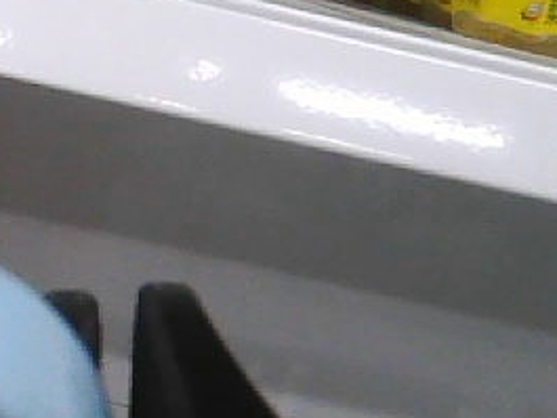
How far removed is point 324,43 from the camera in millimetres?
261

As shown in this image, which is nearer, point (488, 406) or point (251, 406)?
point (251, 406)

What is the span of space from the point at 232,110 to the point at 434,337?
44.3cm

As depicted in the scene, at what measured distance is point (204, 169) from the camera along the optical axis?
635 mm

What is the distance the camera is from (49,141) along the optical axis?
2.032 feet

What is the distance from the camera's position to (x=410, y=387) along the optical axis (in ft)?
2.245

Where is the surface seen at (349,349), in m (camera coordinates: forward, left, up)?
(0.674, -0.042, -0.087)

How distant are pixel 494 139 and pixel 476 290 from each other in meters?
0.412

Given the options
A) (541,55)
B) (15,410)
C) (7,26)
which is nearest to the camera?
(15,410)

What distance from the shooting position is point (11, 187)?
62.4cm

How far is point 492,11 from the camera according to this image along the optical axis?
0.354 metres

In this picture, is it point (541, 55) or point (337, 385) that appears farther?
point (337, 385)

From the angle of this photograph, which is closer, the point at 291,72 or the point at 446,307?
the point at 291,72

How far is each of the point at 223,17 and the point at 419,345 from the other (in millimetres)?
452

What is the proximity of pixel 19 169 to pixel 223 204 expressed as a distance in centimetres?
12.7

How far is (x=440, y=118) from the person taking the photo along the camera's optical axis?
0.879 ft

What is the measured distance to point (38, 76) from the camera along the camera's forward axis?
0.248 m

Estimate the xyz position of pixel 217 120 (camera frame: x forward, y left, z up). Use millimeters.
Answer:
(259, 15, 22)

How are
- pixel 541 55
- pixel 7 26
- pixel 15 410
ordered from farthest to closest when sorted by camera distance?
pixel 541 55
pixel 7 26
pixel 15 410

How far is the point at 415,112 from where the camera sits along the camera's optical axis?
10.50 inches

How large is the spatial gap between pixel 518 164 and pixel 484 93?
20 millimetres

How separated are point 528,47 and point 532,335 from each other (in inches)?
14.20

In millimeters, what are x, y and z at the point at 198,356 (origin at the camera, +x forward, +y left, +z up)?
(99, 8, -14)
